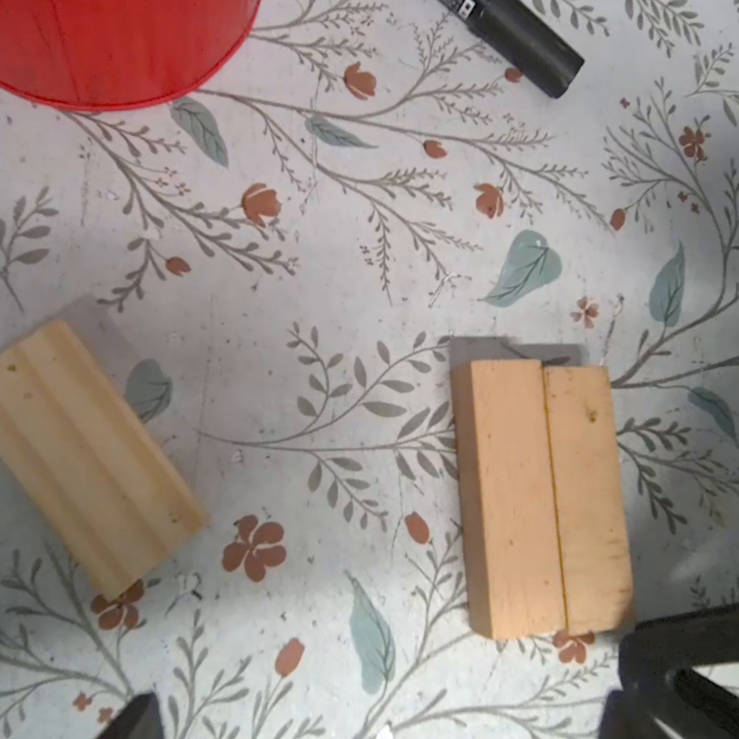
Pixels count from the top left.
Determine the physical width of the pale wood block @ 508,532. 2.8 centimeters
